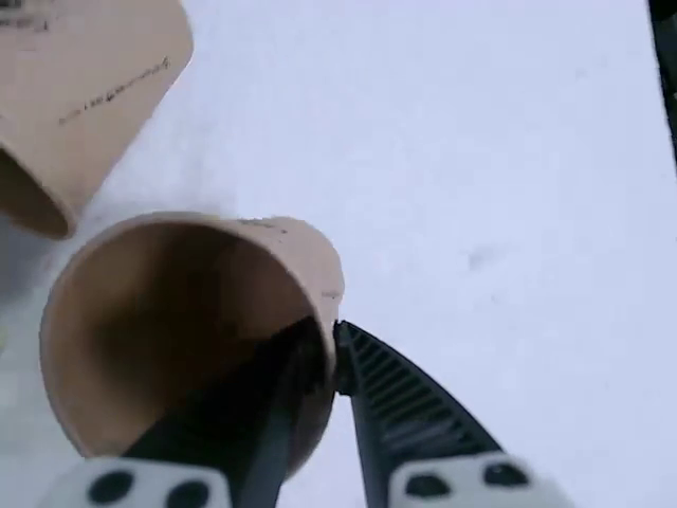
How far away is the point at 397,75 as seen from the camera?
0.900ft

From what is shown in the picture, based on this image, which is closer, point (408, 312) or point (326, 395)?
point (326, 395)

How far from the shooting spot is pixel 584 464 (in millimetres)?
289

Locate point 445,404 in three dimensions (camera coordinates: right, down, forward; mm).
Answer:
(20, 31, 98)

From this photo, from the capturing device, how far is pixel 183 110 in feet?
0.726

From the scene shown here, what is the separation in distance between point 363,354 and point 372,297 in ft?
0.427

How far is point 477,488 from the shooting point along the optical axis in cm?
7.5

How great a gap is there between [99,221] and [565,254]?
0.267 meters

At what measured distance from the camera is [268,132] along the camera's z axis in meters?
0.238

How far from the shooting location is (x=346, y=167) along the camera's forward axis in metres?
0.253

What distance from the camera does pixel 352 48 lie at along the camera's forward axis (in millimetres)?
264

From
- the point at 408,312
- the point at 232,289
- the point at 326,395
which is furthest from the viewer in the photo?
the point at 408,312

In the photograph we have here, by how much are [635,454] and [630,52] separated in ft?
0.983

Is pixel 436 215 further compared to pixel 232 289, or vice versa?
pixel 436 215

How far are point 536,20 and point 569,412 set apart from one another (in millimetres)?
262

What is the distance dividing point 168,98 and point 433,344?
0.589 feet

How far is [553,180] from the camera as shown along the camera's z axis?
0.316m

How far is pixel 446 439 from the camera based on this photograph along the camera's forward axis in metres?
0.088

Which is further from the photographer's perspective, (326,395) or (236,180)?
(236,180)

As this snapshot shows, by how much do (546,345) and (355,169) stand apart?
158 mm

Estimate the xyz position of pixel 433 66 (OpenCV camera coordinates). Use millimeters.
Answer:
(50, -113, 286)

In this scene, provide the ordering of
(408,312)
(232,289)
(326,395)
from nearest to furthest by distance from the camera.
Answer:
1. (326,395)
2. (232,289)
3. (408,312)

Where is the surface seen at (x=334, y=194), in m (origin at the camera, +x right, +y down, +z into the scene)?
(-0.008, -0.031, 0.249)
